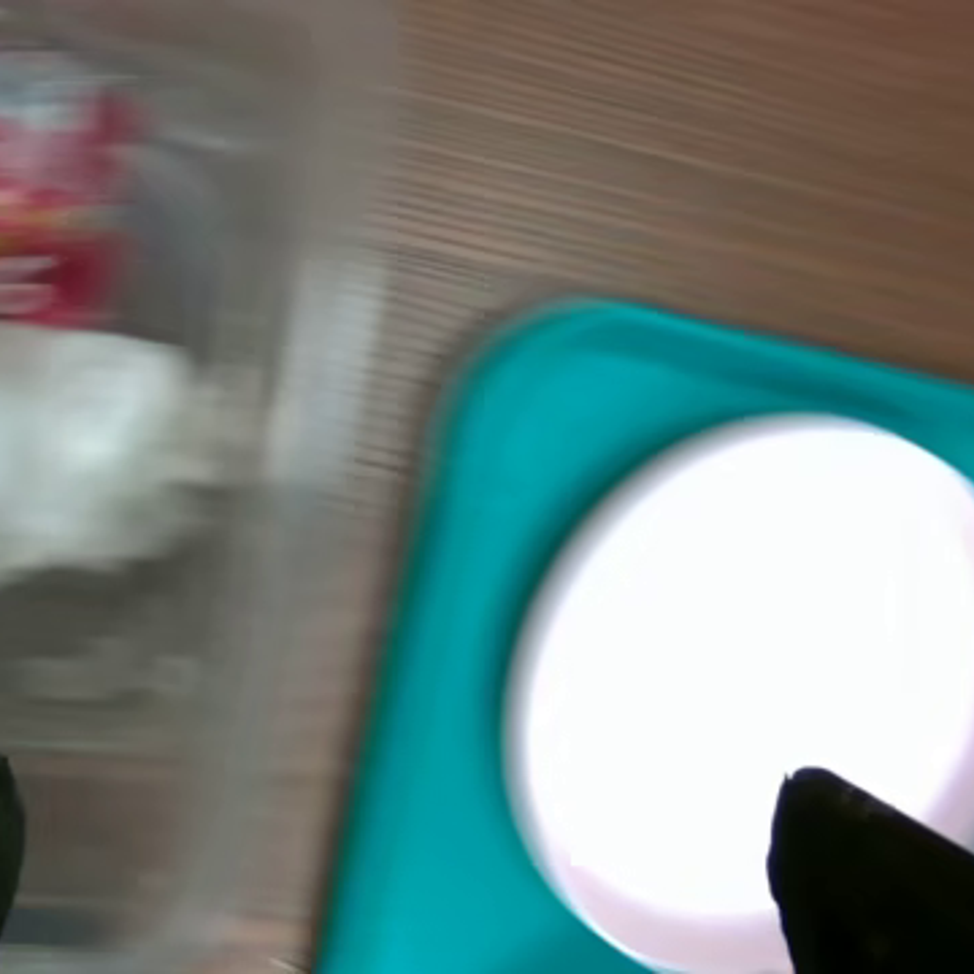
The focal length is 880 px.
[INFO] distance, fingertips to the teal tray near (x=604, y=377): 7.9 inches
